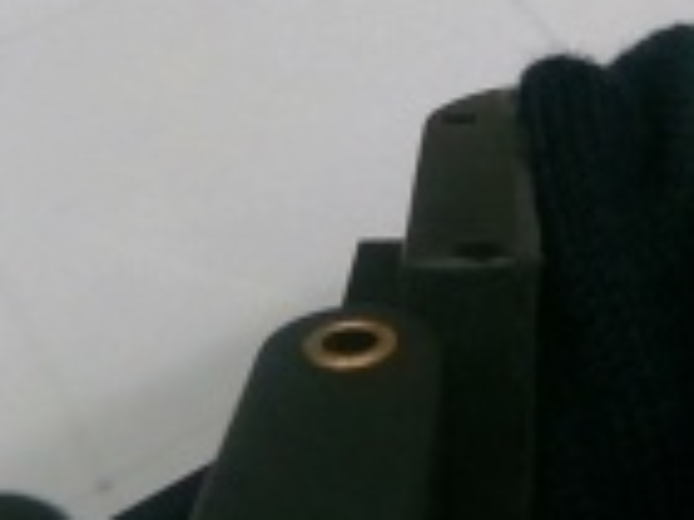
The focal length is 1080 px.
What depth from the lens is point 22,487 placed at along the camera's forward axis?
197 mm

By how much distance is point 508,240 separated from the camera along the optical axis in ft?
0.288

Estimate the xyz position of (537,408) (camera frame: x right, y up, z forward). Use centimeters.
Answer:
(1.6, -1.3, 9.0)

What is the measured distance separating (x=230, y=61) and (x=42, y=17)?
0.044m

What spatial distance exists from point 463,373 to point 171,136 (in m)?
0.155

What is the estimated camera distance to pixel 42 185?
227 millimetres

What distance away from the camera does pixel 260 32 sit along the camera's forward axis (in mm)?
239

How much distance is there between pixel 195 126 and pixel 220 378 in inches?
2.24

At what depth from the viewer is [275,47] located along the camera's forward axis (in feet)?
0.777

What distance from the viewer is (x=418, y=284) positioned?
0.085 metres

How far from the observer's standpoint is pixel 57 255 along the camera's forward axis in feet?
0.718

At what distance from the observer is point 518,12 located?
0.234m

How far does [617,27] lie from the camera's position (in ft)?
0.751

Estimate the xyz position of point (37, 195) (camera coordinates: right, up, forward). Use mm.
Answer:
(-60, 13, 226)

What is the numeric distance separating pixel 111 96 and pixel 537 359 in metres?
0.165

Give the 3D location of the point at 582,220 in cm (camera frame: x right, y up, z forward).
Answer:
(2.3, 0.4, 10.1)

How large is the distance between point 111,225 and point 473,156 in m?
0.130
